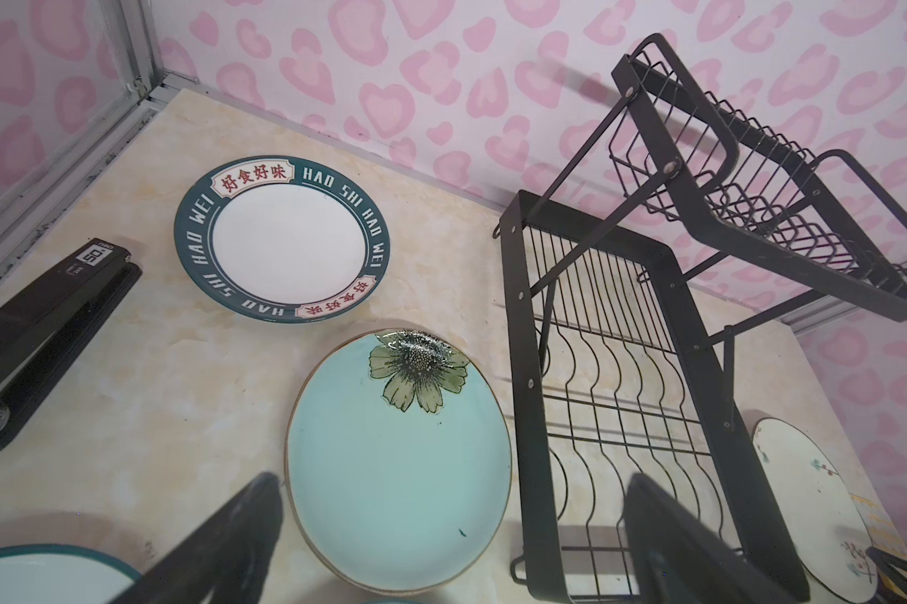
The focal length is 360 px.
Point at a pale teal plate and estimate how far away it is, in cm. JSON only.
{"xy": [400, 453], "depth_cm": 32.0}
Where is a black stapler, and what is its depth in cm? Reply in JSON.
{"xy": [68, 312], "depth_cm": 25.4}
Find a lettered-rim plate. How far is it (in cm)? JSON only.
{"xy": [235, 177], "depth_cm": 38.1}
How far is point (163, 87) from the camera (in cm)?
44.7
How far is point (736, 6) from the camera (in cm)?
37.7
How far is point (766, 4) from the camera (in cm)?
37.4
